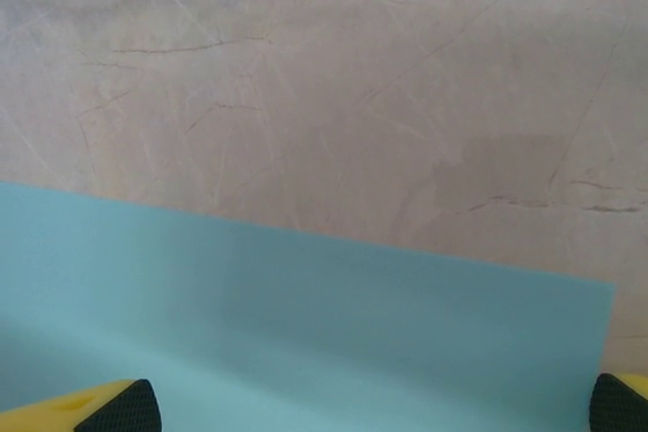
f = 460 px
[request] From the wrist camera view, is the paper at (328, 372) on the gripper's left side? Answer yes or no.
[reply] Yes
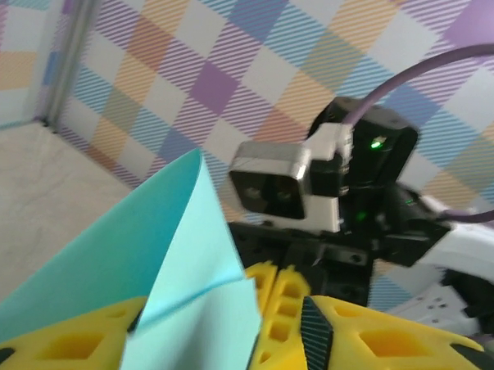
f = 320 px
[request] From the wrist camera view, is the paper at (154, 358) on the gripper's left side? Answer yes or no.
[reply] Yes
